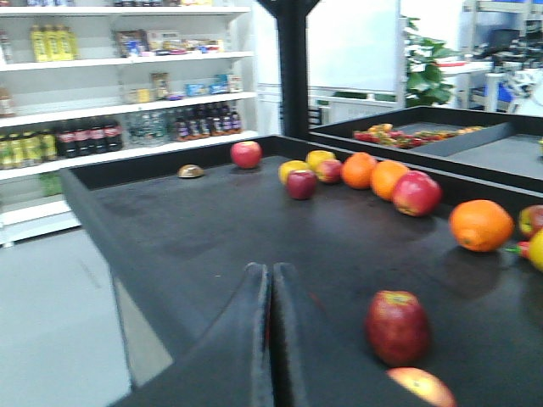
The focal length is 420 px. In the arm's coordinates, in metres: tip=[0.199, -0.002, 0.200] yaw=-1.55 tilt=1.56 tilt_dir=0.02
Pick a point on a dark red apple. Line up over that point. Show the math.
Dark red apple: pixel (396, 326)
Where the gripper would land: below the picture
Gap right in the picture ≈ 0.138 m
Gap up in the picture ≈ 0.275 m
Picture right, in the arm's axes = (cos(yaw), sin(yaw)) = (cos(-1.55), sin(-1.55)) = (0.021, -1.000)
Picture up, in the arm's axes = (-sin(yaw), cos(yaw)) = (1.000, 0.021)
Move = gap right × picture right + gap up × picture up = 0.138 × (0.021, -1.000) + 0.275 × (1.000, 0.021) = (0.278, -0.132) m
Goal = tip + move = (0.199, -0.002) + (0.278, -0.132) = (0.477, -0.134) m
Distance to move = √(0.278² + (-0.132)²) = 0.308 m
Already lined up (within 0.02 m)? 0.308 ≥ 0.02, so no
